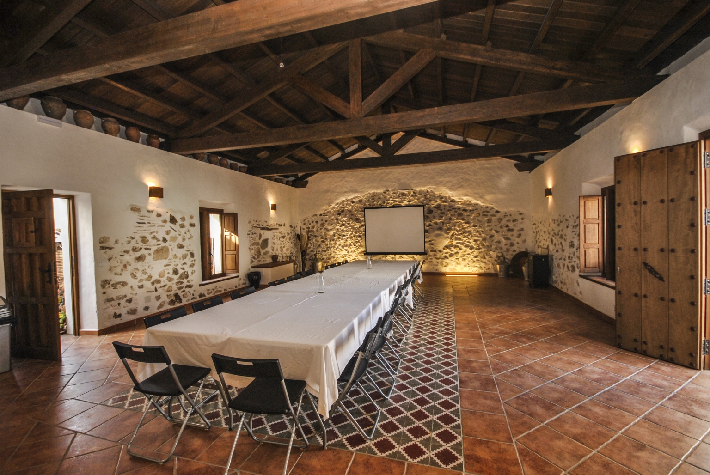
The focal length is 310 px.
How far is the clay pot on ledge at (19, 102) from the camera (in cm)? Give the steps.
Endpoints: (6, 103), (29, 97)
Physical span ≈ 27.6 cm
Span in the image = √((29 - 6)² + (103 - 97)²) = 24 px
Distance from the camera = focal length × physical span / span in the image = 310 × 27.6 / 24 = 356.5 cm
